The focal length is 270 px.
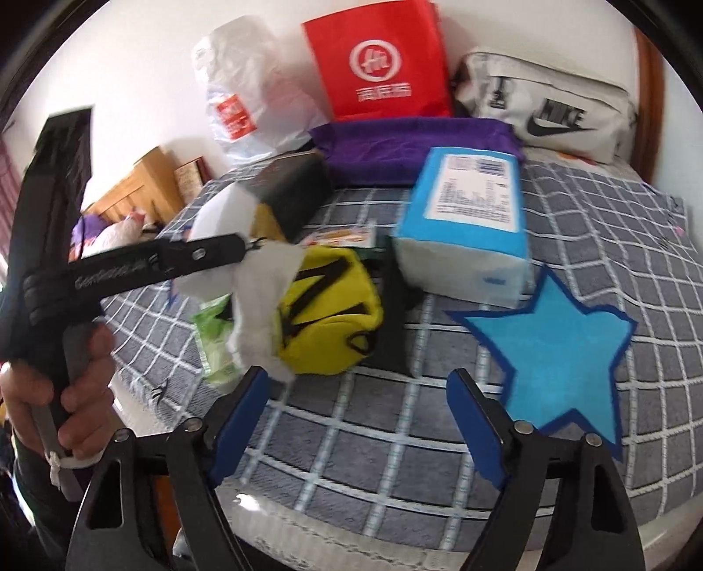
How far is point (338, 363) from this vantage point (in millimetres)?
170

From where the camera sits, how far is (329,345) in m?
0.16

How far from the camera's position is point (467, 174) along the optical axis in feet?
0.65

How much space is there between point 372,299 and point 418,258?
41 mm

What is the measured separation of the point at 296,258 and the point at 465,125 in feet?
1.31

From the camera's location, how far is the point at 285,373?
16.8 centimetres

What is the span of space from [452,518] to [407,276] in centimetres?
16.6

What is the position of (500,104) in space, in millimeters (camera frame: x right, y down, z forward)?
(239, -324, 317)

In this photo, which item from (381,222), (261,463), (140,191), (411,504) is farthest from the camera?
(140,191)

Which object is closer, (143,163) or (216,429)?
(216,429)

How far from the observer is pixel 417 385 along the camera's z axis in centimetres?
16.2

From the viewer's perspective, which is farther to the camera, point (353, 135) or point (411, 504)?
point (353, 135)

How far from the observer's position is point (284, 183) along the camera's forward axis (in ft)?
0.85

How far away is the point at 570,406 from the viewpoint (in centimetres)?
11.9

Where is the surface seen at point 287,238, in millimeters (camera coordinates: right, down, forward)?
(-74, -64, 278)

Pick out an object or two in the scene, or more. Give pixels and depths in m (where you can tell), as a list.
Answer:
- blue star (554, 352): 0.146 m
- blue tissue pack (466, 220): 0.164 m
- purple towel (413, 145): 0.376 m
- yellow pouch (330, 316)

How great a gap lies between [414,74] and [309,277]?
410 mm

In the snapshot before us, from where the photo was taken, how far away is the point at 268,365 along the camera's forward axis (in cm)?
16.1
